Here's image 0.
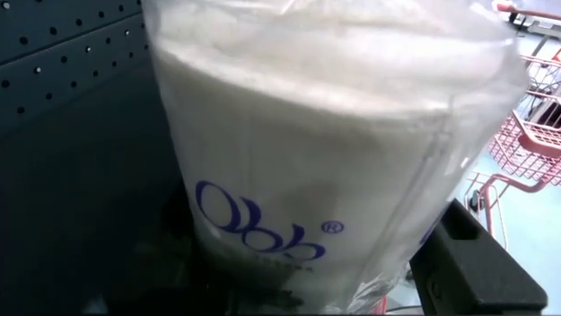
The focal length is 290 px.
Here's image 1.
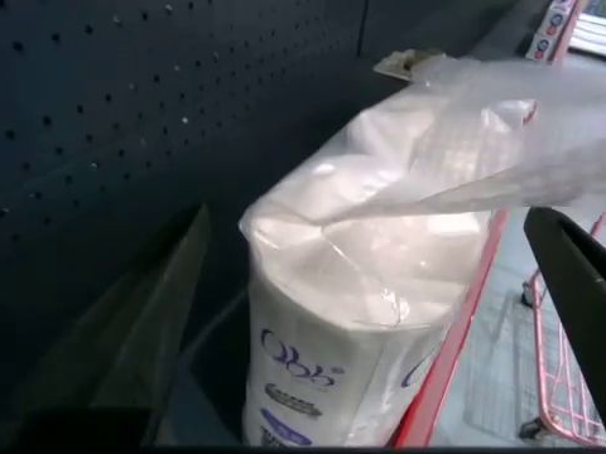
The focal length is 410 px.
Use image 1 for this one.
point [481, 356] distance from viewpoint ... 1284mm
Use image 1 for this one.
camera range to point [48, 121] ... 314mm
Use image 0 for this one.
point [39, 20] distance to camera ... 239mm
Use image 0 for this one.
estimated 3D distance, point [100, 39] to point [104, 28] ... 13mm
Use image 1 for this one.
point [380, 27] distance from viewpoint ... 739mm
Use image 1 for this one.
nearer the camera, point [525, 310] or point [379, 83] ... point [379, 83]
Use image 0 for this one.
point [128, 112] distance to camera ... 280mm
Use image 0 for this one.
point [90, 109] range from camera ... 271mm
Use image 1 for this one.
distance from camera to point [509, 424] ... 1141mm
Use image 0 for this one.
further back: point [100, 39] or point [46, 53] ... point [100, 39]
